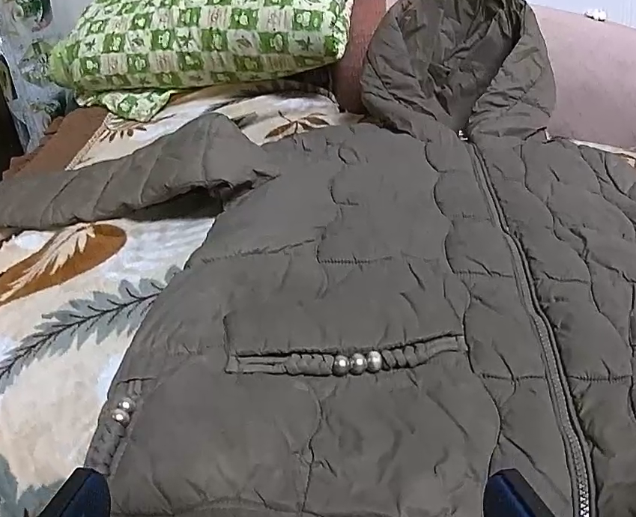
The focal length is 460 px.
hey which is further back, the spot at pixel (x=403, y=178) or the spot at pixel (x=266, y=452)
The spot at pixel (x=403, y=178).
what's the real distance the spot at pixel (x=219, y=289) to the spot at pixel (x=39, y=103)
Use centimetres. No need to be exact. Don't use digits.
Ninety-four centimetres.
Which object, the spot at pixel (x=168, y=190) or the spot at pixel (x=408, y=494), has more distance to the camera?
The spot at pixel (x=168, y=190).
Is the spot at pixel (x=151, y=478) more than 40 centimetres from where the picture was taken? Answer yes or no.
No.
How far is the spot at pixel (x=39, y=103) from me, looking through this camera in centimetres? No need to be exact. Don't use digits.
Ninety-one centimetres.
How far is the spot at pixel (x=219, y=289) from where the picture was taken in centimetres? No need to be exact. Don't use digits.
Twenty-nine centimetres.
